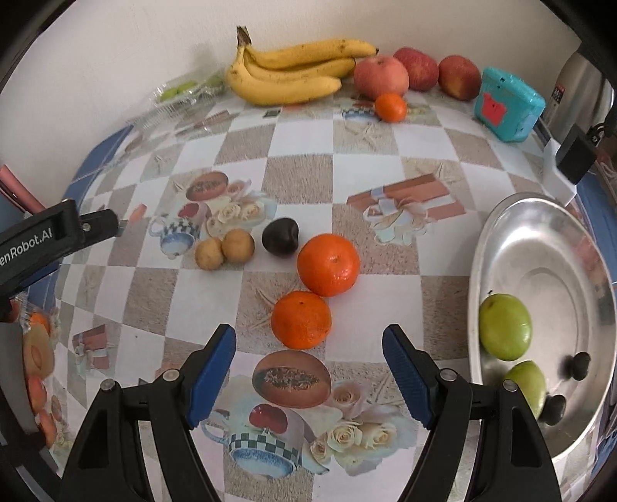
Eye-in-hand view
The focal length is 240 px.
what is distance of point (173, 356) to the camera 15.8 cm
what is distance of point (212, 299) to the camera 17.3 cm
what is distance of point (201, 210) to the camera 21.0 cm
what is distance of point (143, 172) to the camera 26.0 cm
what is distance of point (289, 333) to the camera 12.9 cm
